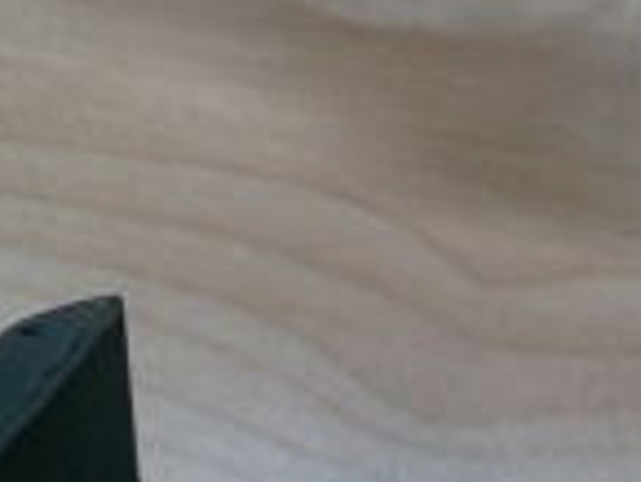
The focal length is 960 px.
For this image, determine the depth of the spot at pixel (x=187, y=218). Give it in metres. 0.160 metres
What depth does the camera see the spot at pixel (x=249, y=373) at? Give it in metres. 0.141 metres
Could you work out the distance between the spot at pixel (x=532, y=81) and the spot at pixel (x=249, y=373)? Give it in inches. 3.0 inches
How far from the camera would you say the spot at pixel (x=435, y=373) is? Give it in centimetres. 13.8 centimetres
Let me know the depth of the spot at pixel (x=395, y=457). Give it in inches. 5.2 inches
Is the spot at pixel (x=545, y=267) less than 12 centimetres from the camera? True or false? False
